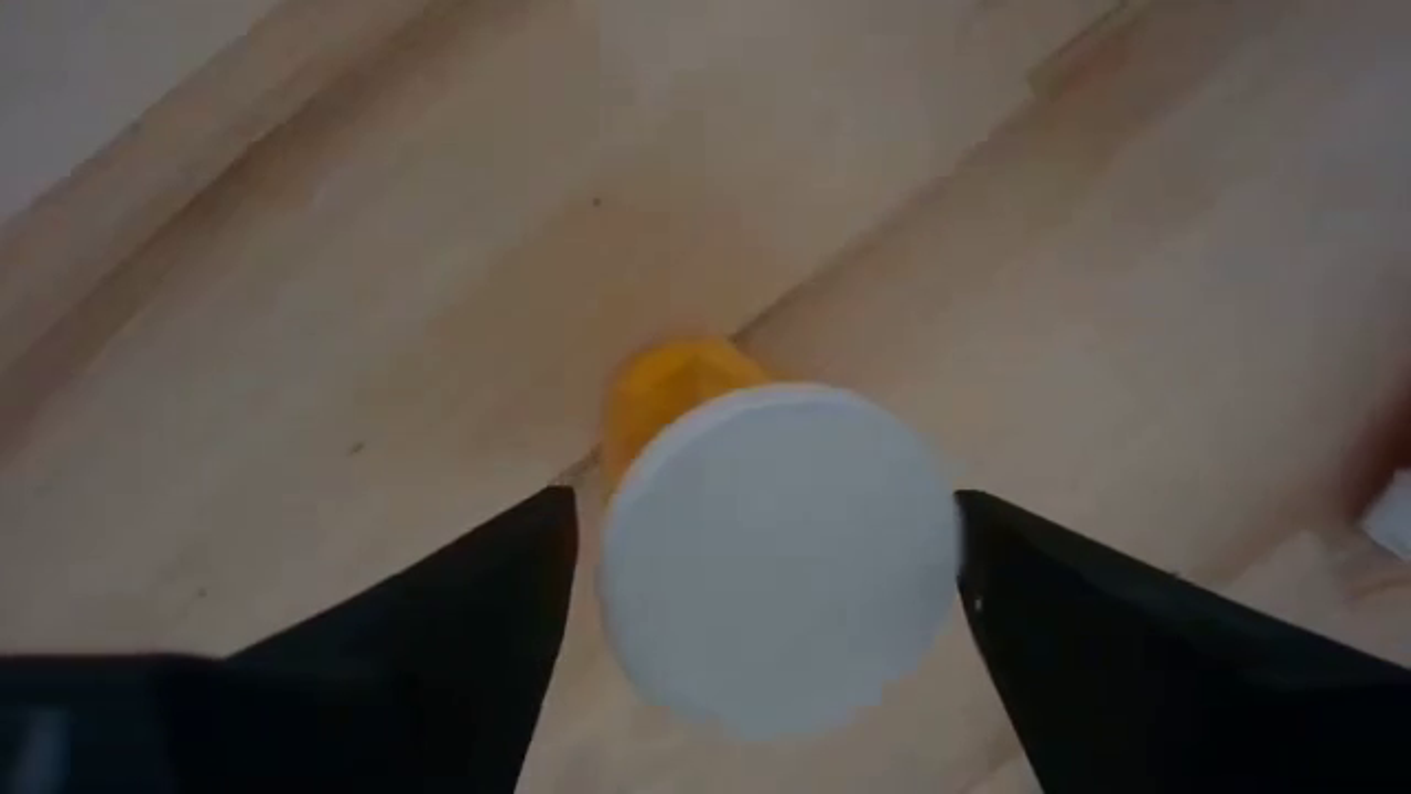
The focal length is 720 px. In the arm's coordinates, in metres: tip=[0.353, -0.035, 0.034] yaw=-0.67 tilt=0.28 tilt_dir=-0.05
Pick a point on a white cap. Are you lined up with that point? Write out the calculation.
White cap: at (772, 552)
Spot straight below the gripper: (776, 528)
Offset right in the image ≈ -0.009 m
Offset up in the image ≈ 0.007 m (measured parallel to the ground, though from here the point appears below the landing spot)
Image right, in the arm's axes = (cos(yaw), sin(yaw)) = (cos(-0.67), sin(-0.67)) = (0.784, -0.621)
Image up, in the arm's axes = (-sin(yaw), cos(yaw)) = (0.621, 0.784)
Move = offset right × image right + offset up × image up = -0.009 × (0.784, -0.621) + 0.007 × (0.621, 0.784) = (-0.003, 0.011) m
Target = tip + move = (0.353, -0.035) + (-0.003, 0.011) = (0.350, -0.024) m
Length of the move = √((-0.003)² + 0.011²) = 0.011 m
Lined up (within 0.02 m)? 0.011 < 0.02, so yes
